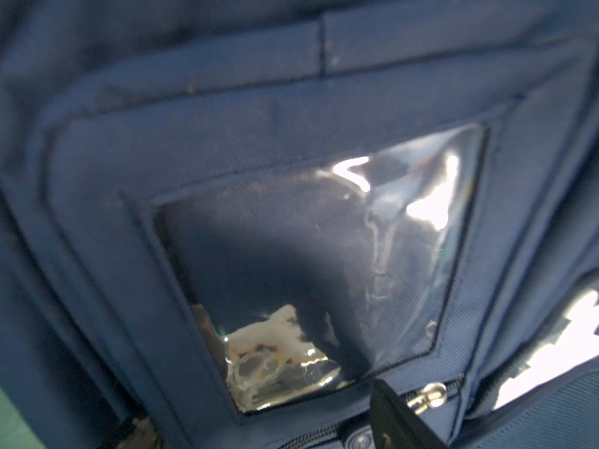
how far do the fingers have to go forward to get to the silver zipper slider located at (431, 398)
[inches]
Close to 0.4 in.
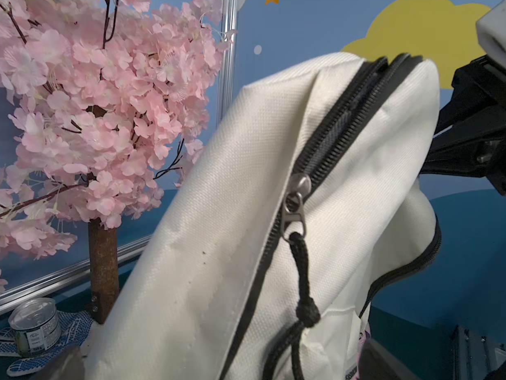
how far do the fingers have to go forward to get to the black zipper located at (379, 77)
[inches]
Close to 3.1 in.
